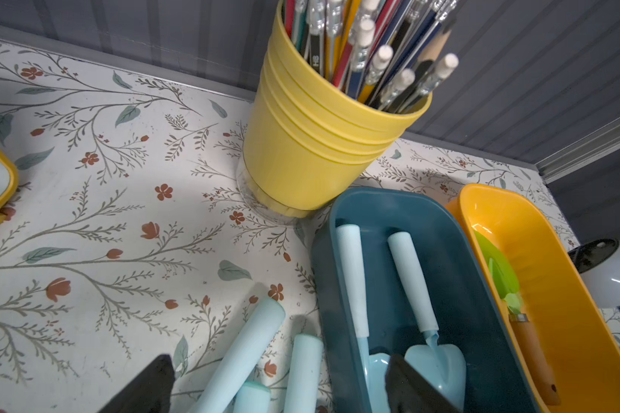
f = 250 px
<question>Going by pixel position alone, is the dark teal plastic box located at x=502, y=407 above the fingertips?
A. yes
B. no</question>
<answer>B</answer>
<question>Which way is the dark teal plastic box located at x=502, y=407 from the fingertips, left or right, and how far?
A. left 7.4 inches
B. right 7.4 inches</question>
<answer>B</answer>
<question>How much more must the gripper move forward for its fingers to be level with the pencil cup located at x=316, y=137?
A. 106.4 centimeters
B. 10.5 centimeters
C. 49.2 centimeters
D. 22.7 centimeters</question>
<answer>B</answer>
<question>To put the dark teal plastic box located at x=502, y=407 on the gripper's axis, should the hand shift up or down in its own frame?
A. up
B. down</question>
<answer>B</answer>
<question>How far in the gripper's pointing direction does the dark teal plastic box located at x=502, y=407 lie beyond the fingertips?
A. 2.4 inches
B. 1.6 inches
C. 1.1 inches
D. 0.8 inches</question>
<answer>A</answer>
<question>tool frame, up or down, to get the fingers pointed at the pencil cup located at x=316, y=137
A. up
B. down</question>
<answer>A</answer>
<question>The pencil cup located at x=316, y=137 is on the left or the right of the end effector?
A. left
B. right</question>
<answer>B</answer>
